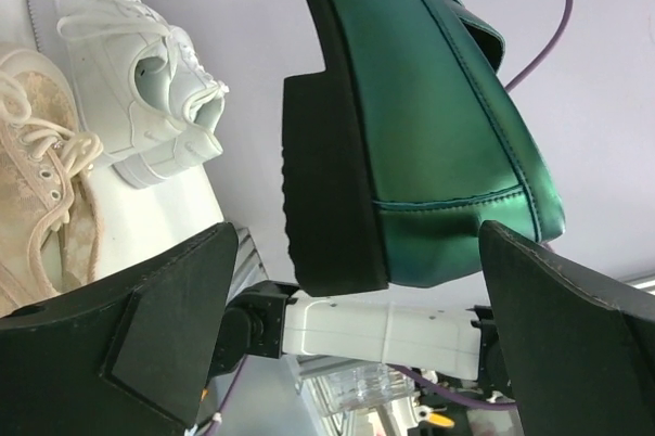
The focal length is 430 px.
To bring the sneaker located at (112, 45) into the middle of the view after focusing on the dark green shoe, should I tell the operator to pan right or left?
left
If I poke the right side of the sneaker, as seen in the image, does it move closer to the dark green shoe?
no
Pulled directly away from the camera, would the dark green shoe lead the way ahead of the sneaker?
no
